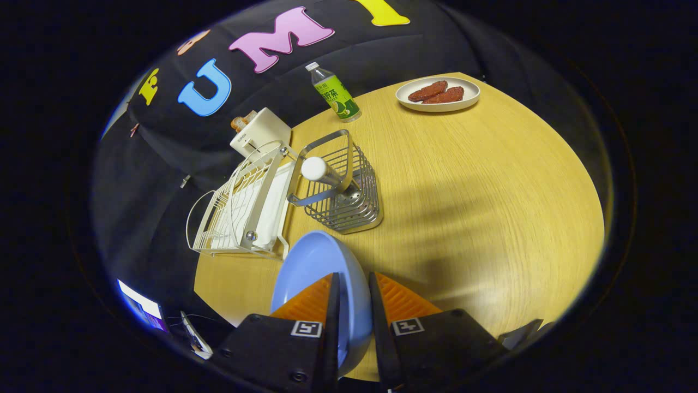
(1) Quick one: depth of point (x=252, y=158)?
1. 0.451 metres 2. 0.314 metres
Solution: 1. 0.451 metres
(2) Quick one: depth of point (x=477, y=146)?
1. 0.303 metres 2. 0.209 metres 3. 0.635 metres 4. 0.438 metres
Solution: 2. 0.209 metres
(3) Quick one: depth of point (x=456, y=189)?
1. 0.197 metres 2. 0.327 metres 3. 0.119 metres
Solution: 1. 0.197 metres
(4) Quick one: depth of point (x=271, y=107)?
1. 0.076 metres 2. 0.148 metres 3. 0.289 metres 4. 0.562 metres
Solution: 4. 0.562 metres
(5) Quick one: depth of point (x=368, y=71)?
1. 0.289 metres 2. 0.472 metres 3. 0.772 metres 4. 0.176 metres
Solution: 2. 0.472 metres
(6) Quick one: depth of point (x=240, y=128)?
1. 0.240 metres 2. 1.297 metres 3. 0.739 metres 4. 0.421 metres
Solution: 4. 0.421 metres
